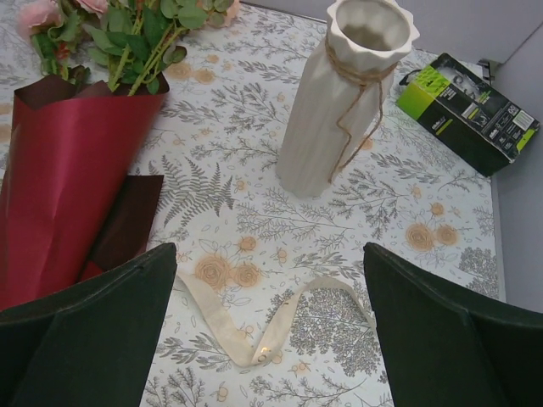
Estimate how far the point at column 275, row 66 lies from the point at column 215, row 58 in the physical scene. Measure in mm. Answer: 96 millimeters
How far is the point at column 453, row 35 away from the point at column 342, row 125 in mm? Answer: 449 millimeters
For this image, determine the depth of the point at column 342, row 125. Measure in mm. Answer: 298 millimeters
